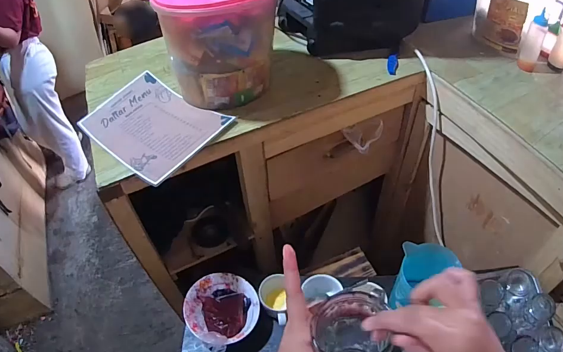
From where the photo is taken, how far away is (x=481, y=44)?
0.921m

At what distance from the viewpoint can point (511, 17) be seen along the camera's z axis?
2.620ft

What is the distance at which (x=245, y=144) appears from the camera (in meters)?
0.723

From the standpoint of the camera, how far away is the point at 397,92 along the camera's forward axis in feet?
2.811

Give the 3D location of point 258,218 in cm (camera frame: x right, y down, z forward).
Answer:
(-5.6, 10.4, 90.2)

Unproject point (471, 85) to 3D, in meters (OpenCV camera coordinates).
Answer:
(0.457, -0.216, 0.787)

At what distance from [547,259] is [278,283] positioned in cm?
62.8

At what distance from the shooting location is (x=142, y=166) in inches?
25.21

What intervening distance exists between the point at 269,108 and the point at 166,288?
20.91 inches

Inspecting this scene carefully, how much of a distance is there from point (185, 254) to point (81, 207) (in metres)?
1.459

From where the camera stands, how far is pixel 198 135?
684 millimetres

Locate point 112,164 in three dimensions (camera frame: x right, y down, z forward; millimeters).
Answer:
(-324, -15, 653)

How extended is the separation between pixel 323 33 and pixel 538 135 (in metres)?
0.556

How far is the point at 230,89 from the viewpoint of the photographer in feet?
2.339

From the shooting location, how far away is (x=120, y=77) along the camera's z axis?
2.819 feet

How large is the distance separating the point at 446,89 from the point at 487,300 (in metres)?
0.491

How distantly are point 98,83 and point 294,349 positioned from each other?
81.9cm

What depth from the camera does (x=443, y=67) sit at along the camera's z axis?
2.740 feet
